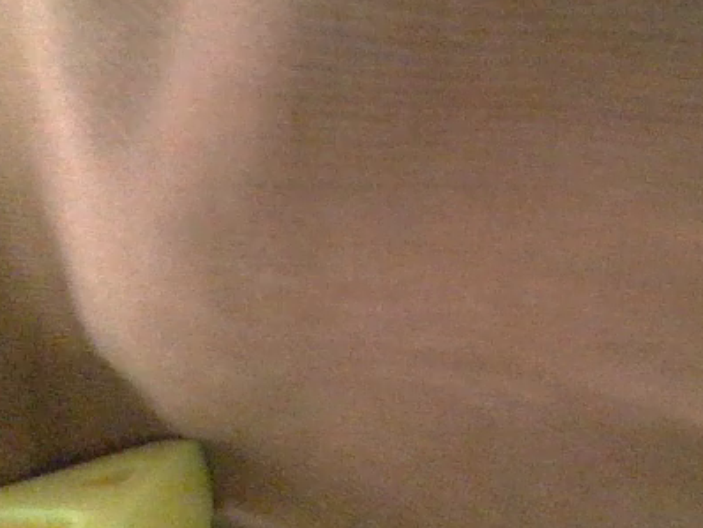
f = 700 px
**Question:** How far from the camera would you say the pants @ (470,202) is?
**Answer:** approx. 2.6 in

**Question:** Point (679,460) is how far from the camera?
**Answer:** approx. 2.8 in

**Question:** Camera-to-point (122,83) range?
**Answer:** approx. 2.7 in

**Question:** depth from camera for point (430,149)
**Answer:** approx. 2.5 in

